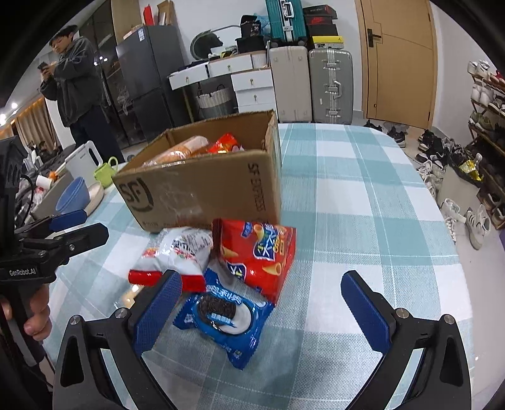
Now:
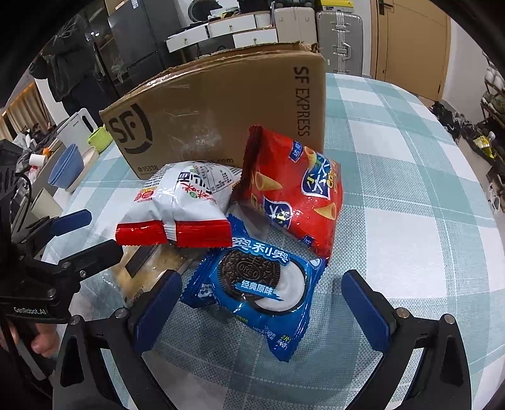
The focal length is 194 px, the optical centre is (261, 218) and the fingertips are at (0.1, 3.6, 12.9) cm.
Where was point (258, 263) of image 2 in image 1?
[222, 303]
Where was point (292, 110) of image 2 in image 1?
[250, 194]
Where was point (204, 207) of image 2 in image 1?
[188, 266]
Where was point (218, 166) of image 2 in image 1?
[200, 233]
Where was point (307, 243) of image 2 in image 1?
[257, 291]
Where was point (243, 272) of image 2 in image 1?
[212, 307]
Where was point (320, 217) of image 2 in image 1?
[267, 273]
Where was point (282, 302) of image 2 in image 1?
[235, 328]
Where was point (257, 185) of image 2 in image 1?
[222, 253]
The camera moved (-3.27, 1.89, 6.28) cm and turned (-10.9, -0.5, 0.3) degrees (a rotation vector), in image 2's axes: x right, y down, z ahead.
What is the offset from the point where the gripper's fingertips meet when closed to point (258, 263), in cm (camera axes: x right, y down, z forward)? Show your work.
In image 1: (222, 303)
Lens distortion: too large to triangulate
Depth ≈ 11.6 cm
Right of the camera = (x - centre x) × depth / focal length = (258 - 261) × 11.6 / 194 = -0.2 cm
Down from the camera = (y - centre y) × depth / focal length = (263 - 218) × 11.6 / 194 = 2.7 cm
Offset = (right, down, depth) - fingertips = (-0.2, 2.7, 11.6) - (0.1, 3.6, 12.9) = (-0.3, -0.9, -1.3) cm
Is that point where the fingertips would close? maybe
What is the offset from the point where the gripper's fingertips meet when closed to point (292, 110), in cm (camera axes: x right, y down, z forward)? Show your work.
In image 1: (250, 194)
Lens distortion: too large to triangulate
Depth ≈ 12.6 cm
Right of the camera ≈ 2.3 cm
Down from the camera ≈ -7.9 cm
Offset = (right, down, depth) - fingertips = (2.3, -7.9, 12.6) - (0.1, 3.6, 12.9) = (2.2, -11.5, -0.3) cm
Is that point where the fingertips would close? no
